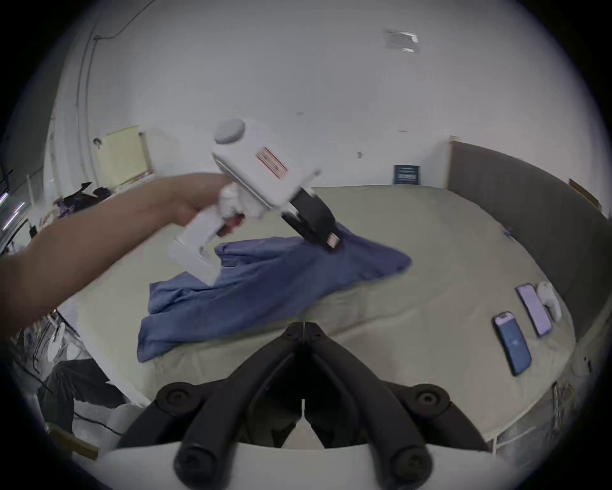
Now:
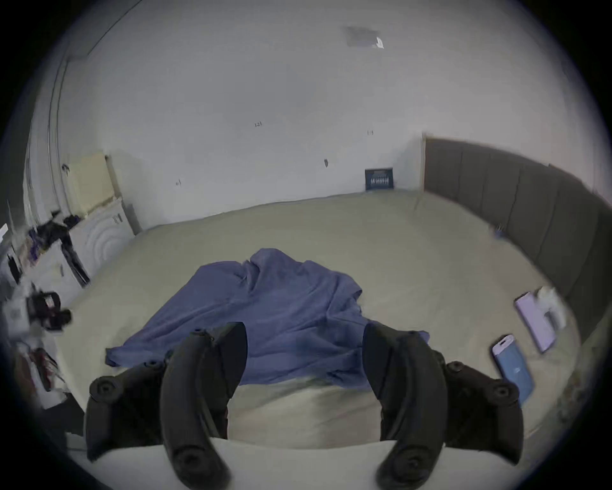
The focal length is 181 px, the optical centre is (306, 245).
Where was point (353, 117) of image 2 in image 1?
[386, 115]
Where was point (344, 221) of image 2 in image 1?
[375, 209]
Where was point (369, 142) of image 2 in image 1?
[400, 140]
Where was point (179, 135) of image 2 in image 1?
[219, 118]
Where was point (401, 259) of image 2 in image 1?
[423, 243]
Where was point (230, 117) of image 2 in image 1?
[271, 105]
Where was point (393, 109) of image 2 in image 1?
[424, 111]
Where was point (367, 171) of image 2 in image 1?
[396, 167]
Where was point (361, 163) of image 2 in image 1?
[392, 158]
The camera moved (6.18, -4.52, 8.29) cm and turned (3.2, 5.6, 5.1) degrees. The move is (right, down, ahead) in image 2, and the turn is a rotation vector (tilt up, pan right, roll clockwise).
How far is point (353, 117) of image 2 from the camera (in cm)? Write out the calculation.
Same point in image 1: (386, 115)
Lens distortion: too large to triangulate
Depth by eye ≈ 81.5 cm
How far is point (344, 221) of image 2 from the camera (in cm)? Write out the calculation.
Same point in image 1: (375, 209)
Lens distortion: small
Corrected for the turn = (375, 209) rotated by (-3.2, -5.6, -5.1) degrees = (352, 215)
Disparity in x = 352 - 344 = 8 px, too small to triangulate
Depth by eye ≈ 67.0 cm
